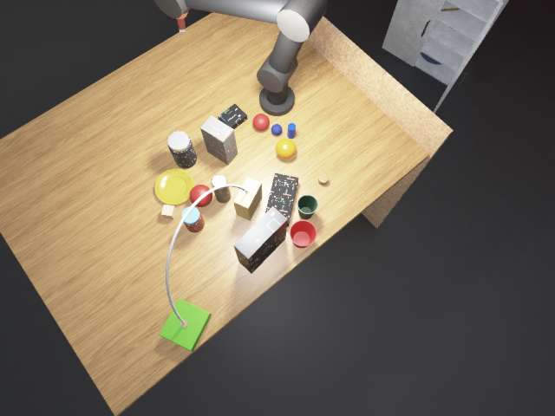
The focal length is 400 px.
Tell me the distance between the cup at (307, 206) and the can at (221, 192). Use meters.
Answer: 0.31 m.
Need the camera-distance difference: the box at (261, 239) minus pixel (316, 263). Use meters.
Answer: -1.07 m.
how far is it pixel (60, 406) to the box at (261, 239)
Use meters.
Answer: 1.56 m.
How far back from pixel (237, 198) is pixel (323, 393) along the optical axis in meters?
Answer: 0.70 m.
